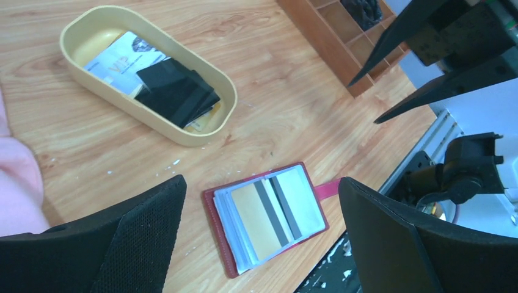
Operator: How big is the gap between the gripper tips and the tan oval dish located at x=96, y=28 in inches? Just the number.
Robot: 12.0
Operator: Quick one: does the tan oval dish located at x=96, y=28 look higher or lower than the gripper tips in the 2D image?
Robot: higher
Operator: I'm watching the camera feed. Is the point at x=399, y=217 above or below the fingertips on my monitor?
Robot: below
